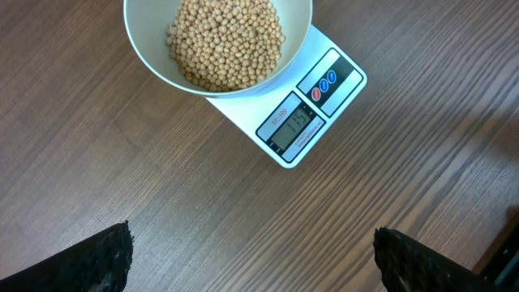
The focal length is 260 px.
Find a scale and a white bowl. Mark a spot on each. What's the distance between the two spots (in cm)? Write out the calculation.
Scale: at (285, 114), depth ≈ 30.5 cm
White bowl: at (148, 13), depth ≈ 25.2 cm
Difference in the image plane ≈ 16.5 cm
Depth difference = 30.5 - 25.2 = 5.3 cm
Straight-line distance = √(difference in the image plane² + depth difference²) = √(16.5² + 5.3²) = 17.3 cm
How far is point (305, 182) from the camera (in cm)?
31.7
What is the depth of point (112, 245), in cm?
8.3
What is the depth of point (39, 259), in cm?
30.7
